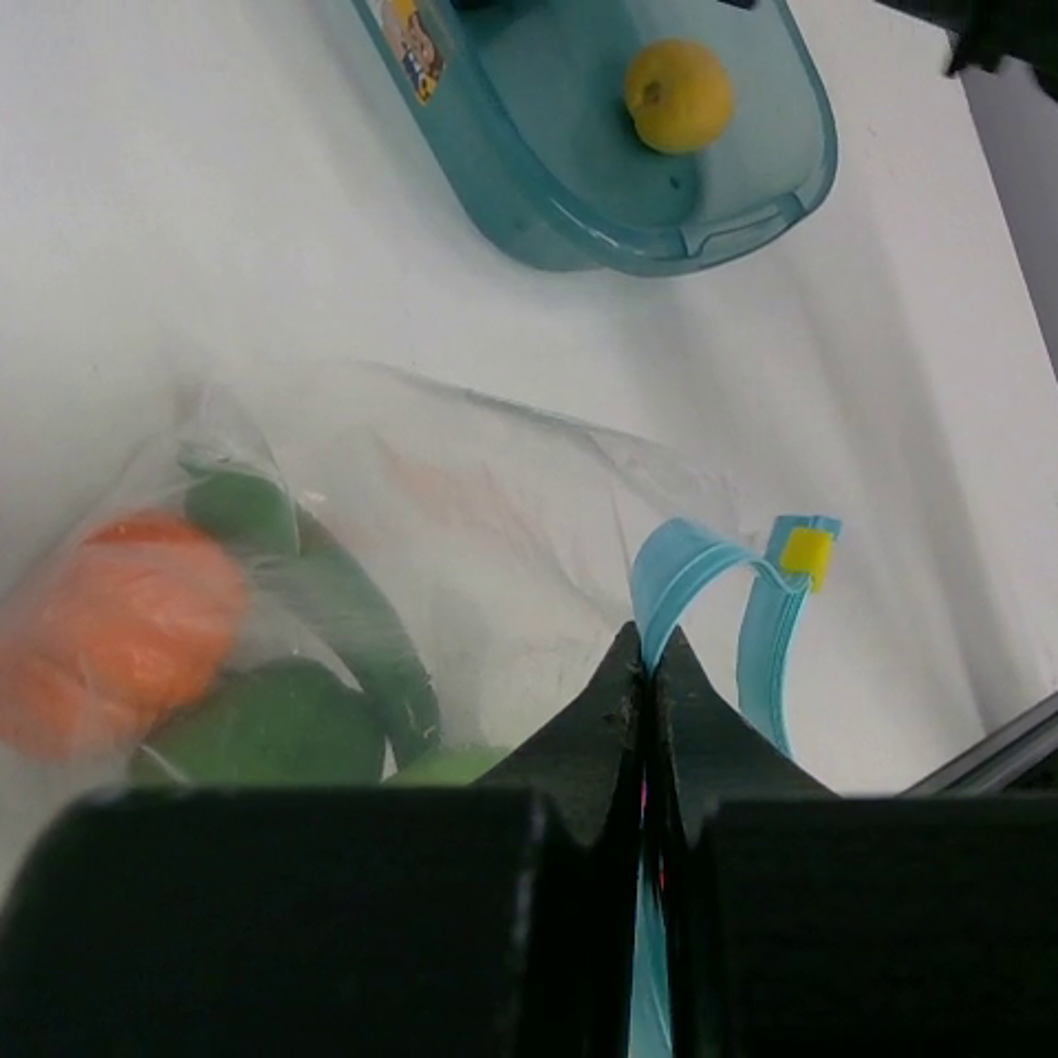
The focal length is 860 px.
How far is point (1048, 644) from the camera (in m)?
0.683
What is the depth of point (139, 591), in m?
0.274
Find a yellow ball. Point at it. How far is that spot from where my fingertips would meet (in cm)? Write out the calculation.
Where the fingertips would meet: pixel (645, 625), depth ≈ 14.9 cm
Yellow ball: pixel (677, 78), depth ≈ 48.4 cm
Ahead = object depth - fingertip depth = 48.4 - 14.9 = 33.5 cm
Right of the fingertips ≈ 1.4 cm
Down from the fingertips ≈ -26.7 cm
Total distance = √(ahead² + right² + down²) = √(33.5² + 1.4² + (-26.7)²) = 42.9 cm
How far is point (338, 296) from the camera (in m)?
0.384
